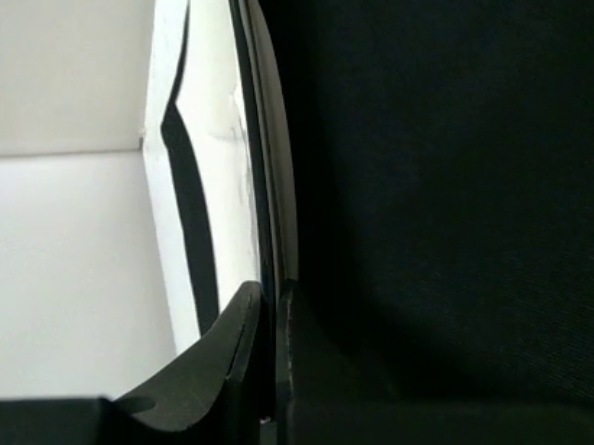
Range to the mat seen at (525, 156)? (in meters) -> 0.109 meters
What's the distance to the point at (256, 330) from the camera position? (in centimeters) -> 10.9 centimeters
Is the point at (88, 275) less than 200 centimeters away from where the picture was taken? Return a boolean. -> True
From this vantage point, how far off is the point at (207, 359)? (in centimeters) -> 9.3 centimeters
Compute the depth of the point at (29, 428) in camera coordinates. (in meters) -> 0.033 meters
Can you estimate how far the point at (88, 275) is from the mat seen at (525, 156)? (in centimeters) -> 73.7 centimeters
